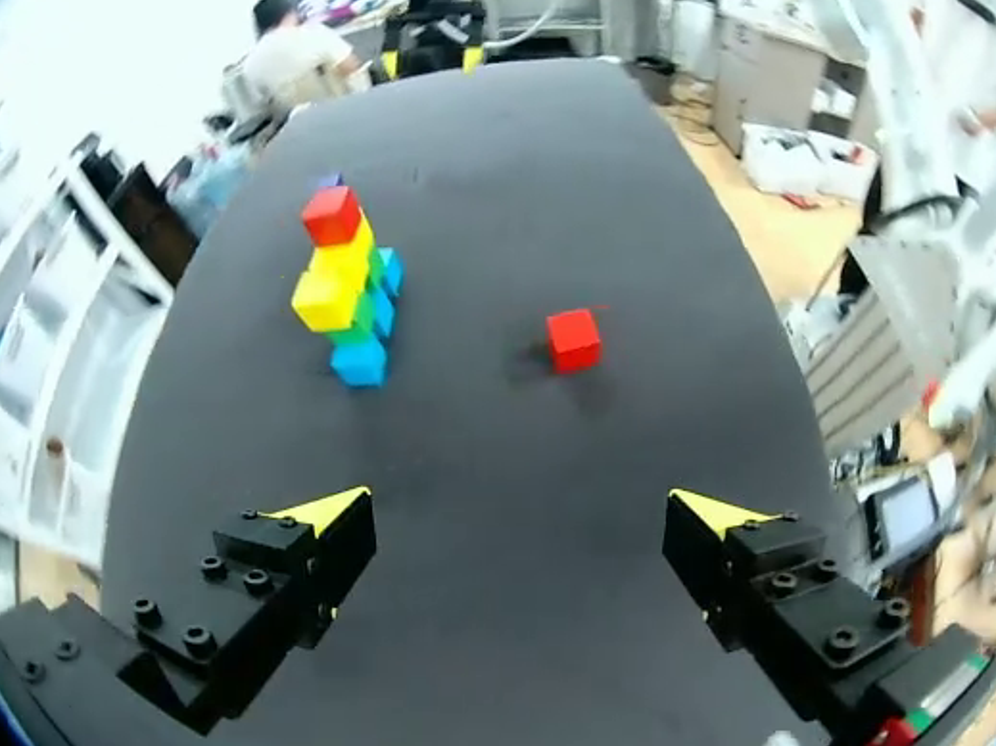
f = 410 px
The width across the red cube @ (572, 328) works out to 35 millimetres.
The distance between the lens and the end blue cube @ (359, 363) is 279 millimetres.
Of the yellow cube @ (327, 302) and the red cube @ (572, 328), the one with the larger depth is the red cube.
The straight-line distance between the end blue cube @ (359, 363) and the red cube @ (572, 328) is 155 millimetres.
